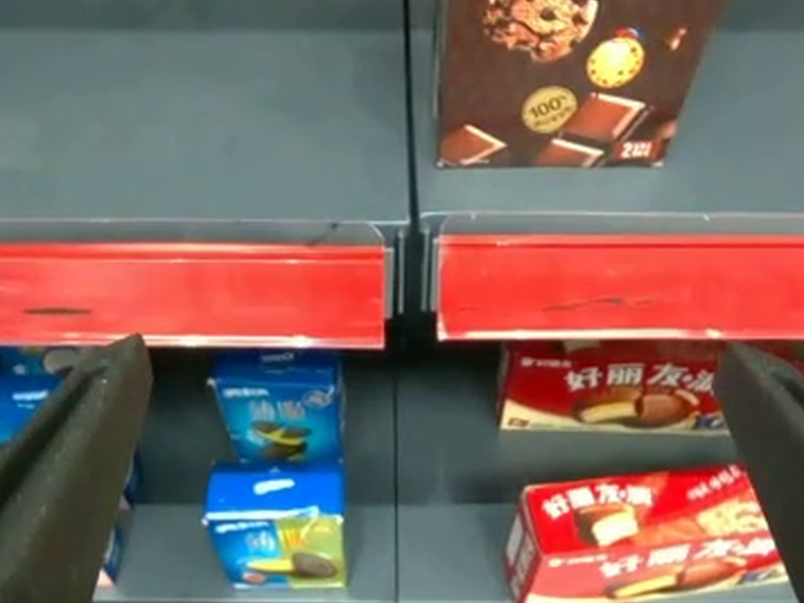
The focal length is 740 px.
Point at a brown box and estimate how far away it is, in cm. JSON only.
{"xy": [565, 50], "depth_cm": 25.2}
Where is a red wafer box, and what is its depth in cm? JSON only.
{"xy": [622, 540], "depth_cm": 52.5}
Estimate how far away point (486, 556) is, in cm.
63.3
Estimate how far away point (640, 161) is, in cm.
28.9
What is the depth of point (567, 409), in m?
0.681
